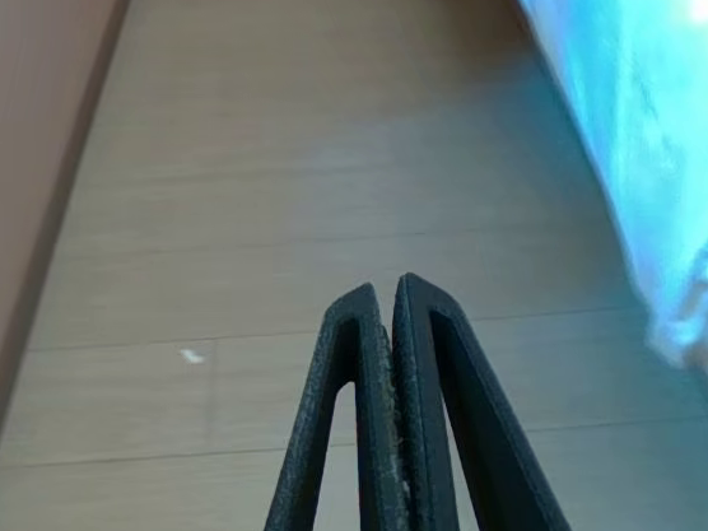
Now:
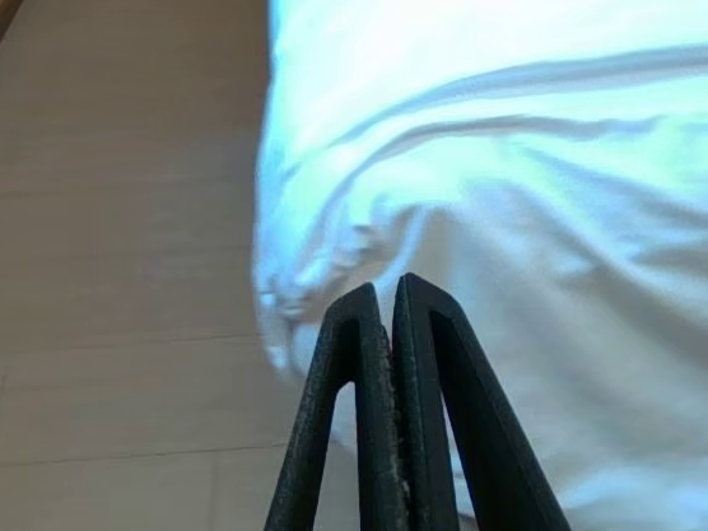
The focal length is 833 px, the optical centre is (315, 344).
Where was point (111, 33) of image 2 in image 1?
[239, 19]
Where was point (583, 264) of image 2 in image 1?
out of view
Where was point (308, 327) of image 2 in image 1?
out of view
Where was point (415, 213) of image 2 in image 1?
out of view
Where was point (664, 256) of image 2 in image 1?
out of view
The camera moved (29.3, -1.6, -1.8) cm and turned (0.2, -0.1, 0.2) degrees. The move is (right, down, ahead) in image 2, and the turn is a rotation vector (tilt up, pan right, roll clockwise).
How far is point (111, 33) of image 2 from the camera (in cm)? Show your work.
Match in image 1: (239, 19)
Lens distortion: small
Corrected for the turn = (239, 19) rotated by (-0.2, 0.1, -0.2) degrees = (239, 23)
Shift in x = 239 - 111 = 128 px
Pixels from centre = 239 - 315 = -76 px
Depth = (focal length · move right - pixels from centre · move ahead) / shift = (833 · 29.3 - (-76) · (-1.8)) / 128 = (24406.9 - 136.8) / 128 = 24270.1 / 128 = 189.6 cm
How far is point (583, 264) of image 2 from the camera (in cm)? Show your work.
Match in image 1: out of view, so can't triangulate
Depth ≈ 44.7 cm
